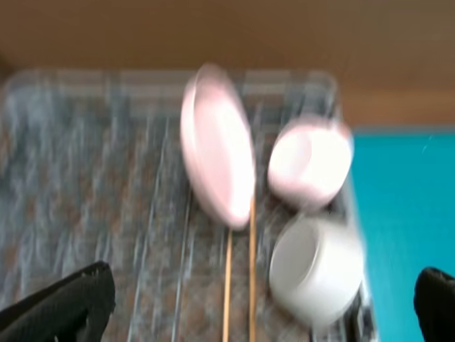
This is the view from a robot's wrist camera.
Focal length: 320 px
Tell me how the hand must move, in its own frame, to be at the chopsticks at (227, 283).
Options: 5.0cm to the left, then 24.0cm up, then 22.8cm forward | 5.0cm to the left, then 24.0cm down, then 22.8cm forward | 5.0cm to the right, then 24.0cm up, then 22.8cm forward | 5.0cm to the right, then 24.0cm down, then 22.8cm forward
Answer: 5.0cm to the left, then 24.0cm down, then 22.8cm forward
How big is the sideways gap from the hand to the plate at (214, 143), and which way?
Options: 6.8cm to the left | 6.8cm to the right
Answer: 6.8cm to the left
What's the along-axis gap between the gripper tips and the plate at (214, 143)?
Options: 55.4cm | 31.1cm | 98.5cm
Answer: 31.1cm
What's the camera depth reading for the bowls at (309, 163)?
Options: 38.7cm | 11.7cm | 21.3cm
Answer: 38.7cm
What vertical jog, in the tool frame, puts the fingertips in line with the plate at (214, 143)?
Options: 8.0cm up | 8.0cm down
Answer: 8.0cm down
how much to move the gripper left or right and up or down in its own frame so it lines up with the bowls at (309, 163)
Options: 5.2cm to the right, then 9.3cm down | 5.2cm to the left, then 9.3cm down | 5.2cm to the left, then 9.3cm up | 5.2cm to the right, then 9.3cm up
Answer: 5.2cm to the right, then 9.3cm down
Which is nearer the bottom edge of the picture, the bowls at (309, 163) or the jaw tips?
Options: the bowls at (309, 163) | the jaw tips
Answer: the jaw tips
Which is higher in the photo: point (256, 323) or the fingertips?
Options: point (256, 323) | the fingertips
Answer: the fingertips
